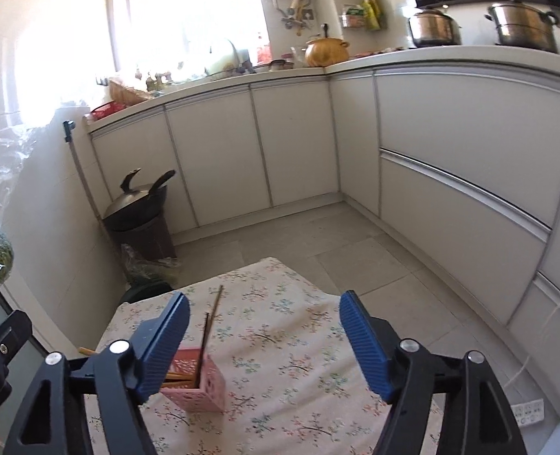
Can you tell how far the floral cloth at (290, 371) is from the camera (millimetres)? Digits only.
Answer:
358
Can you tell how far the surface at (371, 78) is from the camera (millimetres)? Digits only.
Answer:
779
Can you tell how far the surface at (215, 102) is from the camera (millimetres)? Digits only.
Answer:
997
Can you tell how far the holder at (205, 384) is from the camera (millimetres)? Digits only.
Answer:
264
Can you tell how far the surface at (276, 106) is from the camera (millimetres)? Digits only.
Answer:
1083
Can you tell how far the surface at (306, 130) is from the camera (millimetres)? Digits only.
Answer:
1172
